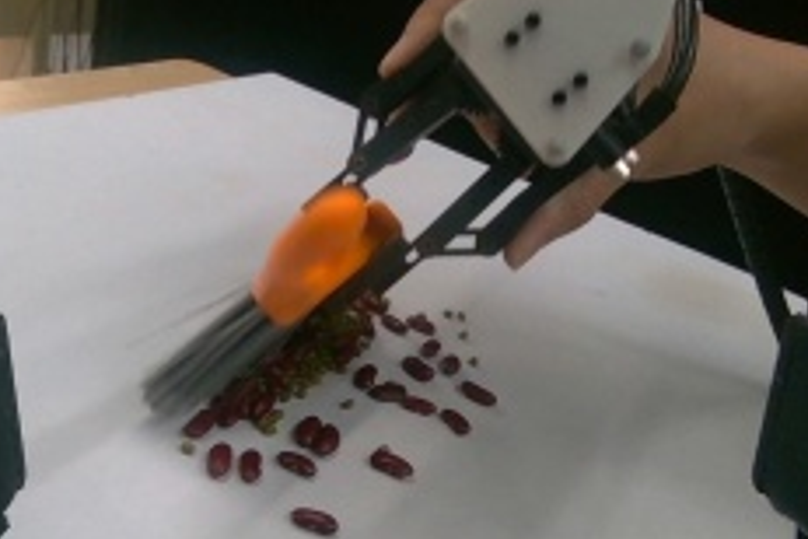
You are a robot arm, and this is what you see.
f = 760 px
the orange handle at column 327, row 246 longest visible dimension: 5.4 centimeters
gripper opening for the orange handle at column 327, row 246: 2.7 centimeters
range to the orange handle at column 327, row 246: 26.9 centimeters
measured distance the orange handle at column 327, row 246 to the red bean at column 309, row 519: 9.5 centimeters
